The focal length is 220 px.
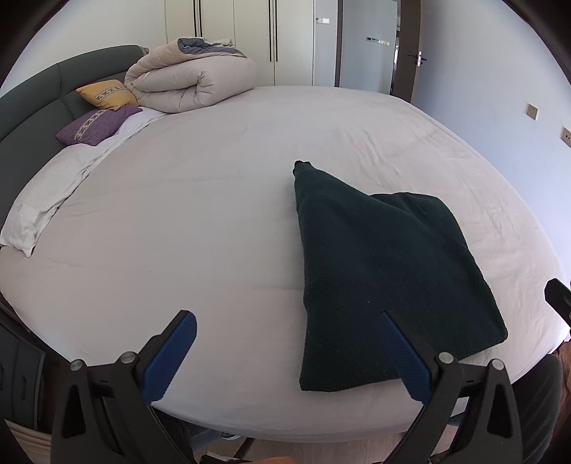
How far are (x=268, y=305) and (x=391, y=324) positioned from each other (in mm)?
150

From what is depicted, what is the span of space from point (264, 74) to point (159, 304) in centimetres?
258.3

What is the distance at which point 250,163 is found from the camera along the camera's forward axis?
1.396 ft

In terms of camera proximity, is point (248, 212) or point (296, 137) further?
point (296, 137)

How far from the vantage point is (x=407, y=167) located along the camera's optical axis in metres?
0.415

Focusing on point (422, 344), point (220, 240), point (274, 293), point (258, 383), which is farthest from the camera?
point (220, 240)

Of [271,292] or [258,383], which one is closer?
[258,383]

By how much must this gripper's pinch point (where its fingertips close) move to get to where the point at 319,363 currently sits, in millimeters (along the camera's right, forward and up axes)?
(27, 24, -56)

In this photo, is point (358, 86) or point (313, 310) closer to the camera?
point (313, 310)

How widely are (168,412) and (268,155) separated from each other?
0.479 m

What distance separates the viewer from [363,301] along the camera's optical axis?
178mm

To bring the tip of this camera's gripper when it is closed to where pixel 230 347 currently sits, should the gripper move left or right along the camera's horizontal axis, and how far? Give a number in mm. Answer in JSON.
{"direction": "left", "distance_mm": 54}

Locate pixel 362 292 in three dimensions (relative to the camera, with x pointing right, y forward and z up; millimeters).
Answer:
(68, 183, -39)

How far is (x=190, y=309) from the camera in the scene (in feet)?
0.718

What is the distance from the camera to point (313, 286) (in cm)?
19.3

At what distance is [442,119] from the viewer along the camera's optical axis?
1389 millimetres

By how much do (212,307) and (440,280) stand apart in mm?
245

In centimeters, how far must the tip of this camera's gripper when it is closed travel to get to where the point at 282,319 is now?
9.1

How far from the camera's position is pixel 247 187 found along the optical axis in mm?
365

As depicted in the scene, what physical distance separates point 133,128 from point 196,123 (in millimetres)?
428

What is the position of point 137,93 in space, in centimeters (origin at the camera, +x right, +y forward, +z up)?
(-90.6, 85.4, 94.7)

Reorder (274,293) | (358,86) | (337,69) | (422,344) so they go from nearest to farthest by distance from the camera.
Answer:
(422,344), (274,293), (337,69), (358,86)

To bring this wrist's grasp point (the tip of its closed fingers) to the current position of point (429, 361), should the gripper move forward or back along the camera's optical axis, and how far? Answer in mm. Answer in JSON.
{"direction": "back", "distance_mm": 67}

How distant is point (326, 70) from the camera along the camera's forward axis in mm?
2005

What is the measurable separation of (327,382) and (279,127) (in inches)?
24.45

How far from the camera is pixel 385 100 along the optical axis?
3.169ft

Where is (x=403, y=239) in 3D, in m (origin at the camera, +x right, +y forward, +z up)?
(0.129, 0.216, 0.010)
